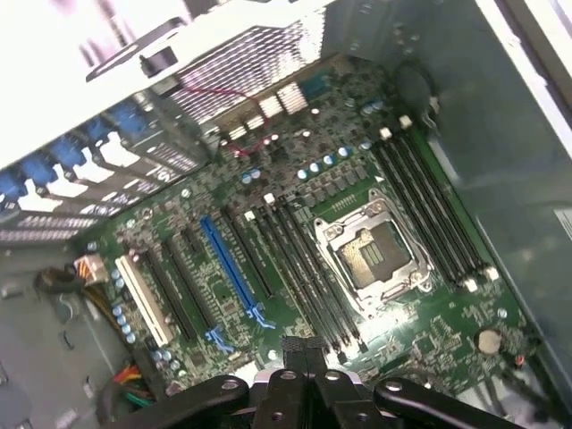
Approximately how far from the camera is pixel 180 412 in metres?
0.079

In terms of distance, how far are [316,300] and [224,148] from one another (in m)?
0.161

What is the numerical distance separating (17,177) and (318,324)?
9.67 inches

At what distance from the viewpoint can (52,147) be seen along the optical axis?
0.200 m

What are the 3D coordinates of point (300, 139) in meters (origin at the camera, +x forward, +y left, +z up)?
(0.320, -0.014, 0.072)

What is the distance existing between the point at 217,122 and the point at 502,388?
1.142 feet

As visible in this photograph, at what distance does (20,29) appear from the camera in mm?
354

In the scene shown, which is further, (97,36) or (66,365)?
(97,36)

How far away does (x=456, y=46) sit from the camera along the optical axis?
20.8 cm

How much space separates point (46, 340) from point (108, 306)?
7.3 cm

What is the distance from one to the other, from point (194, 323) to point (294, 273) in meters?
0.102

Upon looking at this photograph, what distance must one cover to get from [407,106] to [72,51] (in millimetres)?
331

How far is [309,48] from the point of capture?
0.850 ft

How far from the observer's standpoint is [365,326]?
0.310 m

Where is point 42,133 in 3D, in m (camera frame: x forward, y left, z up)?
(0.173, 0.121, 0.042)

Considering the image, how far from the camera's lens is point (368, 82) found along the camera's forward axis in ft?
1.048

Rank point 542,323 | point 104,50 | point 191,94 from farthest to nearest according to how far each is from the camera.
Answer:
point 104,50 → point 542,323 → point 191,94

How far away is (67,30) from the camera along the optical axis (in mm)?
343

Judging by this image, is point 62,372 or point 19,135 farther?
point 62,372

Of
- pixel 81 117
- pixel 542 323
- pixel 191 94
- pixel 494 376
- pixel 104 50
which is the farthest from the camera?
pixel 104 50

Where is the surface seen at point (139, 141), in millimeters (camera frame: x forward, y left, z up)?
(214, 89, 47)

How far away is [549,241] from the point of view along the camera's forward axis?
0.228m

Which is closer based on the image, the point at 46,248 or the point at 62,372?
the point at 62,372
